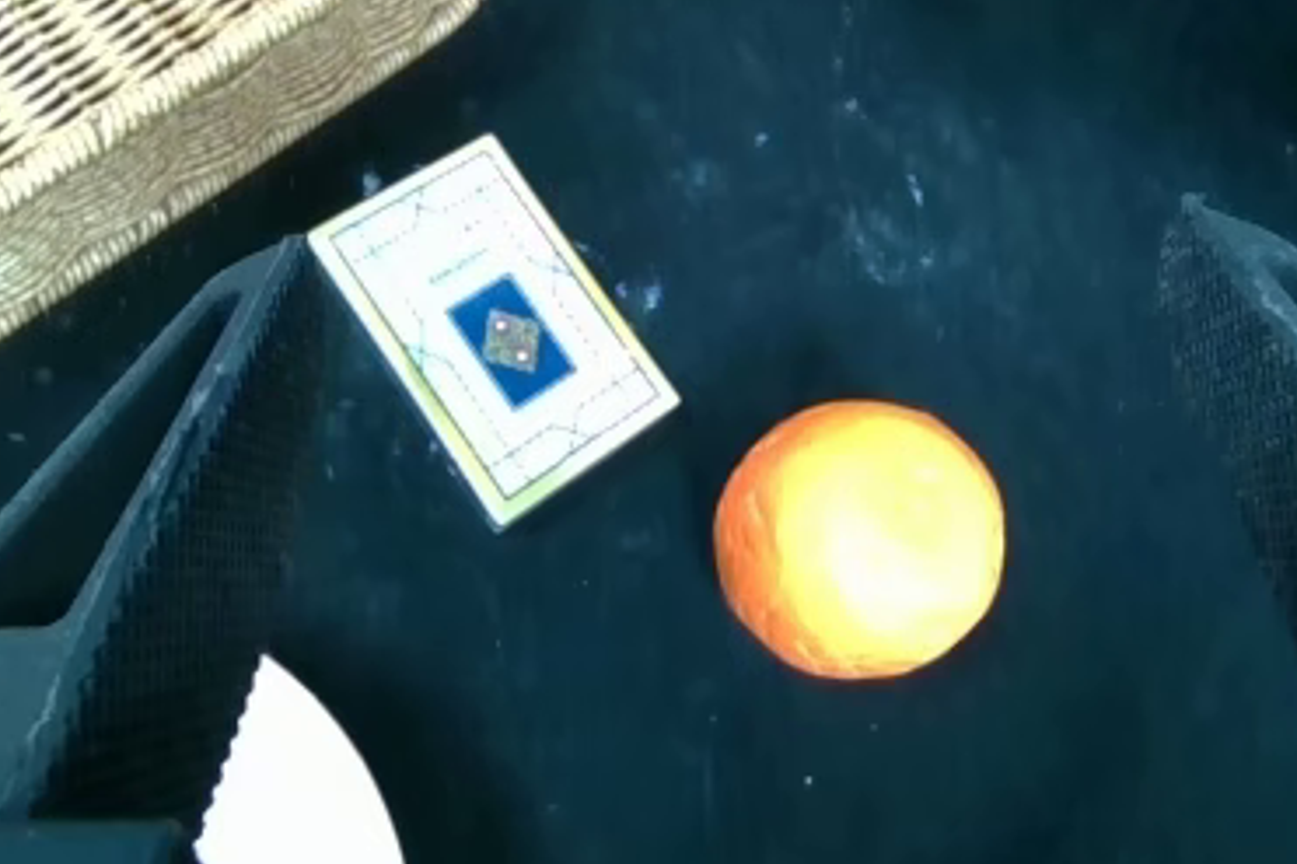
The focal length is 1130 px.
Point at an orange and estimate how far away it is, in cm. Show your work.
Pixel: (861, 512)
Opposite edges: (714, 540), (1001, 540)
Size in the image = 1001 - 714 = 287 px
Real size ≈ 7.0 cm
Distance from the camera = focal length × real size / size in the image = 1130 × 7.0 / 287 = 27.6 cm
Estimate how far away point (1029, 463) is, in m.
0.348
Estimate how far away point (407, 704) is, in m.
0.291
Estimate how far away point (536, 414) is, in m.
0.304
